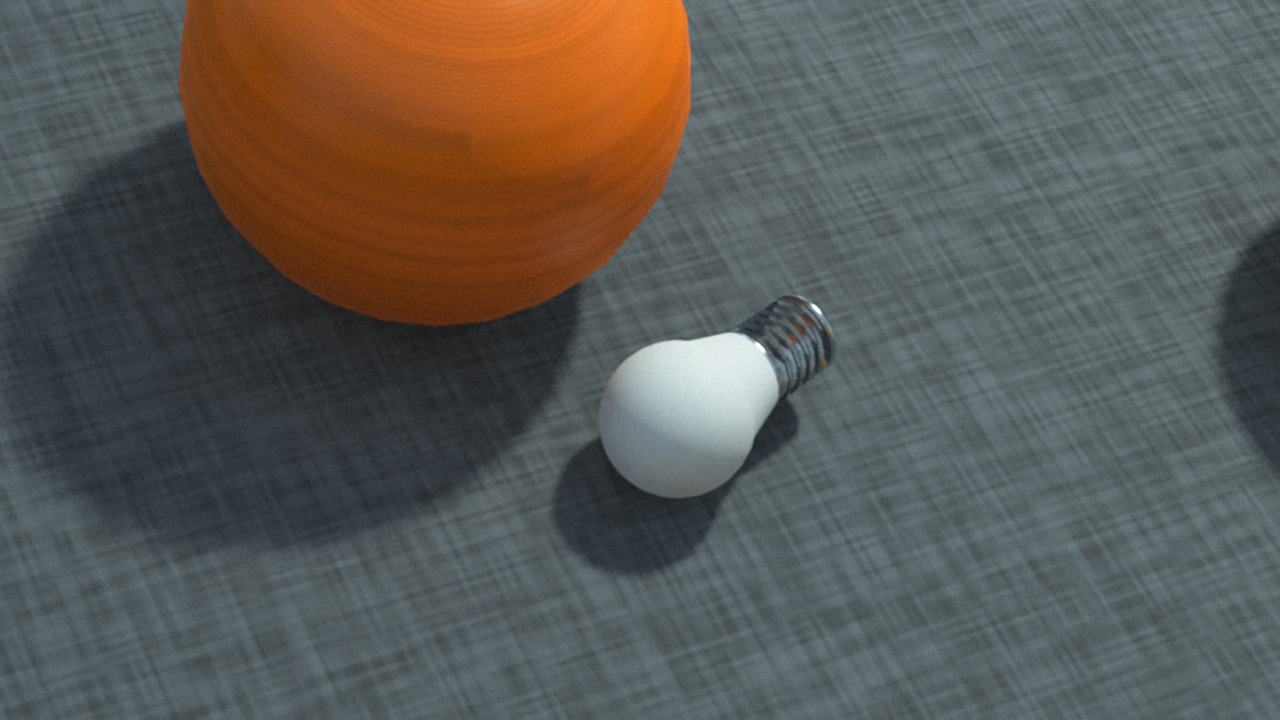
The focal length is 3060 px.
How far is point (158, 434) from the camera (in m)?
0.469
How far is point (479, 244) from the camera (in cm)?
44.9
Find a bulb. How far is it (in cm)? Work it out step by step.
Location: (708, 397)
Edges: (663, 342), (760, 427)
Size in pixels = sqrt((760 - 663)^2 + (427 - 342)^2) = 129 px
Real size ≈ 2.0 cm
Distance from the camera = focal length * real size / size in pixels = 3060 * 2.0 / 129 = 47.4 cm
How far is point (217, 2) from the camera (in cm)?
45.3
